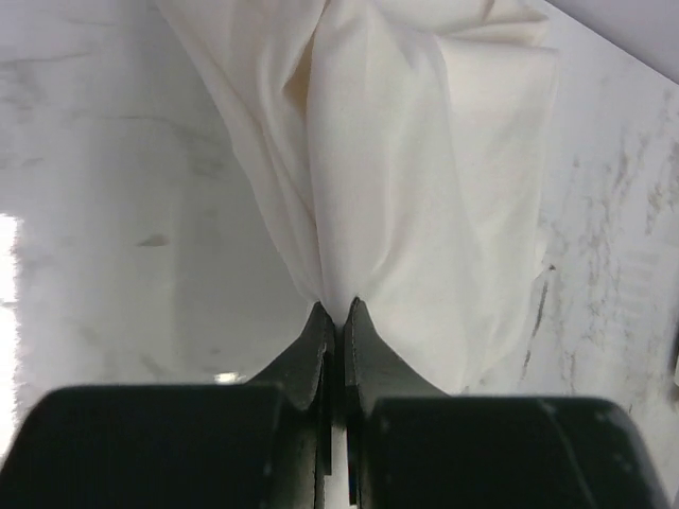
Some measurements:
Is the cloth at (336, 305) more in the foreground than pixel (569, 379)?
Yes
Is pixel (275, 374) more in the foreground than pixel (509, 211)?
Yes
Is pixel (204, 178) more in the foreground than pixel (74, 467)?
No
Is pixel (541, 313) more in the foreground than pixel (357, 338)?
No
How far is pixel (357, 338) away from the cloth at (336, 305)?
3.3 cm
